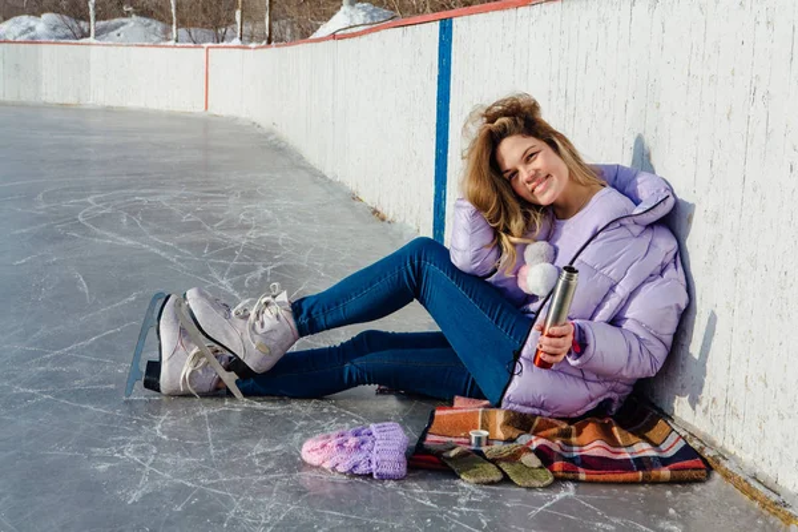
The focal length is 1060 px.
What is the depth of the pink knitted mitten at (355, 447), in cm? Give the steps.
Edge pixels: (300, 449), (408, 449)
Physical span ≈ 27.8 cm
Span in the image = 408 - 300 = 108 px
Depth = focal length × physical span / span in the image = 1060 × 27.8 / 108 = 272.9 cm
